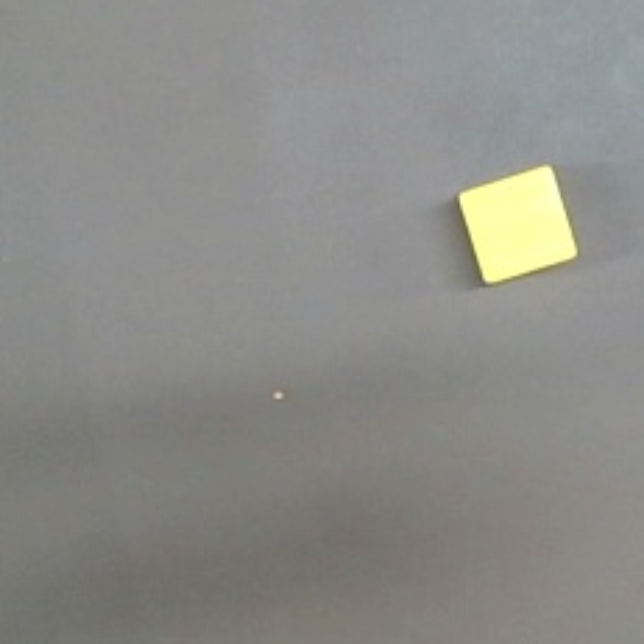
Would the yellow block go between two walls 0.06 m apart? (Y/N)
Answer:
Y
